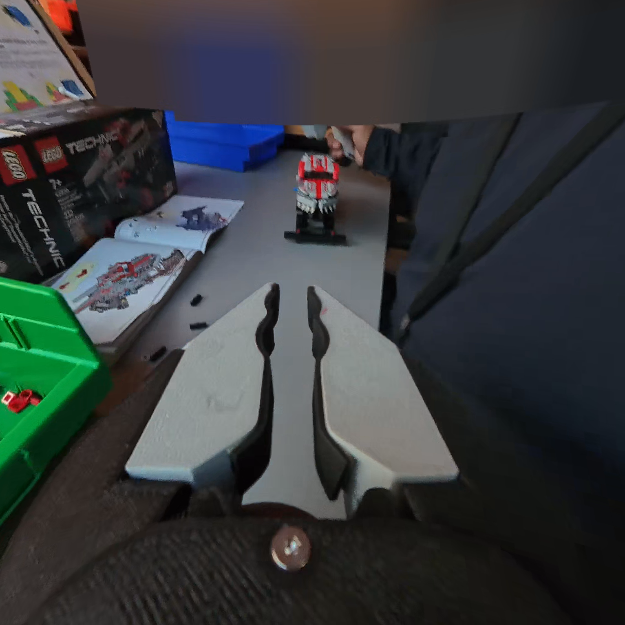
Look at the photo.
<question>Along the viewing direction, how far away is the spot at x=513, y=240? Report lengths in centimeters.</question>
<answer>22.8 cm</answer>
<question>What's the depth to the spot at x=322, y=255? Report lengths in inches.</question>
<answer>17.7 in</answer>
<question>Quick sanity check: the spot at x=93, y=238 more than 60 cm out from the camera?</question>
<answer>no</answer>
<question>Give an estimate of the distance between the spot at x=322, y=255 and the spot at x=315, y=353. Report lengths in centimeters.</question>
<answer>35.0 cm</answer>
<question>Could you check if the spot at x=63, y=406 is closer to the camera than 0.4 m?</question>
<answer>yes</answer>
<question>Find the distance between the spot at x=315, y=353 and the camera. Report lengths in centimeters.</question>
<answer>11.0 cm</answer>
